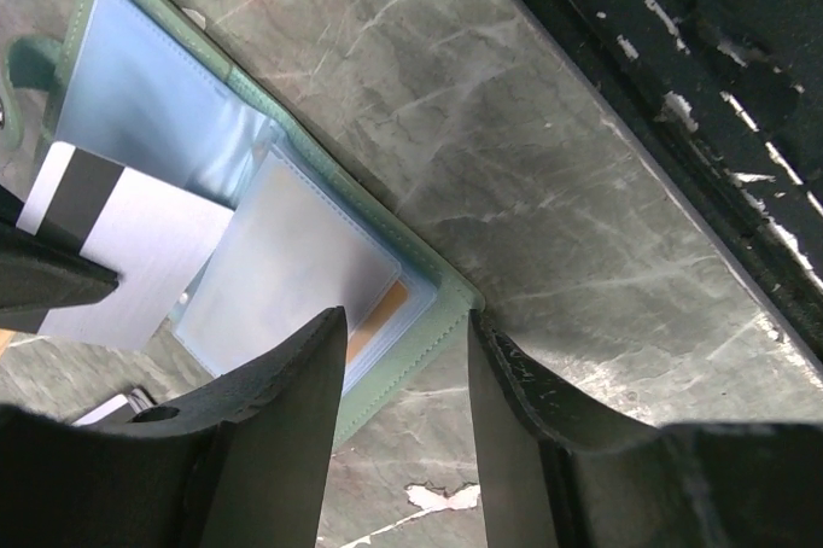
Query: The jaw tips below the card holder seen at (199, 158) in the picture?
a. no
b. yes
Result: b
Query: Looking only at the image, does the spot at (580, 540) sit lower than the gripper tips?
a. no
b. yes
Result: b
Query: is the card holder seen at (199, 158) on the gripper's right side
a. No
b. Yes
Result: a
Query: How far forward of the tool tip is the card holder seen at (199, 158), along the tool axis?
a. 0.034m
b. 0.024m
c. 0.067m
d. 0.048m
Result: d
